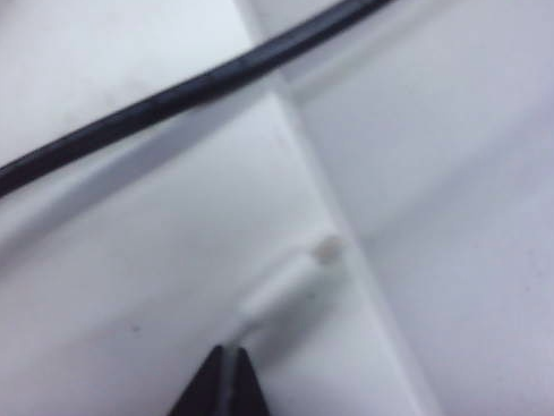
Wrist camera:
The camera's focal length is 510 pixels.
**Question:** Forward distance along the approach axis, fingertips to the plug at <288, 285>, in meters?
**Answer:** Approx. 0.019 m.

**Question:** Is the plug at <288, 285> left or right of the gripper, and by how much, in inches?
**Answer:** For the plug at <288, 285>: 0.4 in to the right.

